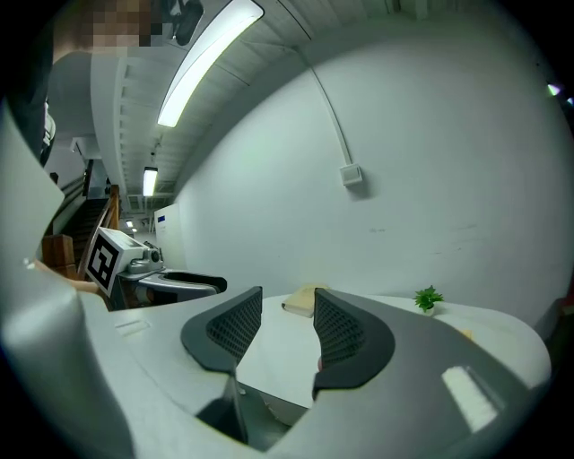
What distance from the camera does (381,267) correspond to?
1.777 ft

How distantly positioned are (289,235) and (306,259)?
0.580 ft

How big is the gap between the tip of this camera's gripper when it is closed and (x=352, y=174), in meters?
0.595

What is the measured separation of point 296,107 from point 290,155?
0.338 metres

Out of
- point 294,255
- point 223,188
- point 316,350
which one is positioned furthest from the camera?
point 223,188

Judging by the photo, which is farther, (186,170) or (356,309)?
(186,170)

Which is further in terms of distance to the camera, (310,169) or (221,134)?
(221,134)

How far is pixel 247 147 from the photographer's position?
3.196ft

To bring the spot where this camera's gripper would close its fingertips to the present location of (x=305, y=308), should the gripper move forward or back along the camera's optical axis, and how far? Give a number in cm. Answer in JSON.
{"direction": "forward", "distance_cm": 42.2}

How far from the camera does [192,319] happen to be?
0.048m

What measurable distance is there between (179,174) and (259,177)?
7.936 feet

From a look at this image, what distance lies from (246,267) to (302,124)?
3.710ft

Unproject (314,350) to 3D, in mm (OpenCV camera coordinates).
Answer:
(86, 402, 339)

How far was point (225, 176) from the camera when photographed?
3.847 feet

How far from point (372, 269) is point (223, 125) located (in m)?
1.783

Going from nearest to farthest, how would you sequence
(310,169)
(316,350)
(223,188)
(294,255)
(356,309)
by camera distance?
(356,309)
(316,350)
(310,169)
(294,255)
(223,188)

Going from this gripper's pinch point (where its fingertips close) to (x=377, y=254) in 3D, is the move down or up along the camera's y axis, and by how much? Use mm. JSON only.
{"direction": "down", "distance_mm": 79}

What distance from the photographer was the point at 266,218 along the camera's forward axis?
35.90 inches

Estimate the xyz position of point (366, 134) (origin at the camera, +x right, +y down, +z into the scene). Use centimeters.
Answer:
(37.1, -43.1, 51.7)

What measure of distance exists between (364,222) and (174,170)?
311.0 centimetres

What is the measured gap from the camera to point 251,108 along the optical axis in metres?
0.923

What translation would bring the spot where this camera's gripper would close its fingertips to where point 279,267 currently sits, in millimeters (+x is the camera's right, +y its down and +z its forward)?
(-48, 231, 783)

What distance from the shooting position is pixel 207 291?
0.131m

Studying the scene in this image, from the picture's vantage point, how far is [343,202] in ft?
2.044

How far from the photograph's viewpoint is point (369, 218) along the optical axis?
56.2 centimetres

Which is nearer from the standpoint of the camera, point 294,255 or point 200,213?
point 294,255

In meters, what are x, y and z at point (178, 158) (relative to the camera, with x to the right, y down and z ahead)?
(-1.820, -1.128, 1.783)
